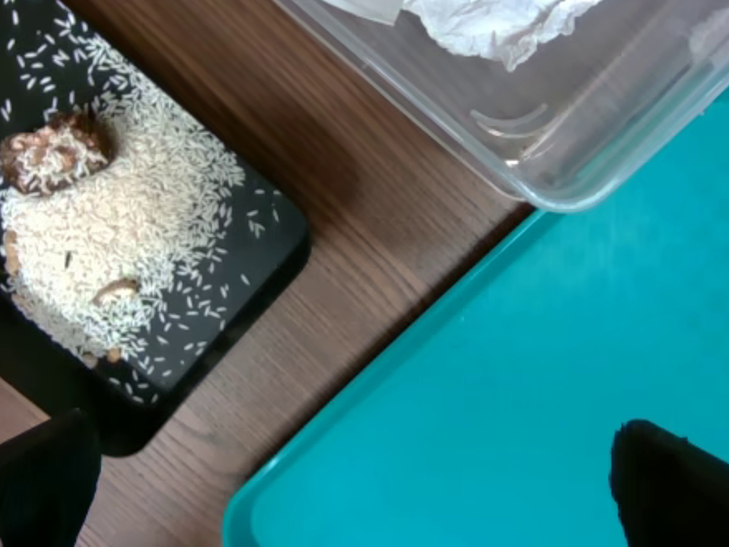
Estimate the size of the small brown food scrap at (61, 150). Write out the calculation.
Real span ≈ 6.2 cm
Edges: (4, 176), (105, 131)
Span in the image = sqrt((105 - 4)^2 + (176 - 131)^2) = 111 px
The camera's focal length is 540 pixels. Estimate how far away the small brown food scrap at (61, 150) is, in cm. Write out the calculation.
Distance = focal length * real span / span in the image = 540 * 6.2 / 111 = 30.2 cm
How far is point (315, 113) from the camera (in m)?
0.30
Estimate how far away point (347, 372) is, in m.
0.33
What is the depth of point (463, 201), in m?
0.30
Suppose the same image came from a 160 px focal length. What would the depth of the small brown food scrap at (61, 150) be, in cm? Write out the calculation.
Distance = focal length * real span / span in the image = 160 * 6.2 / 111 = 8.9 cm
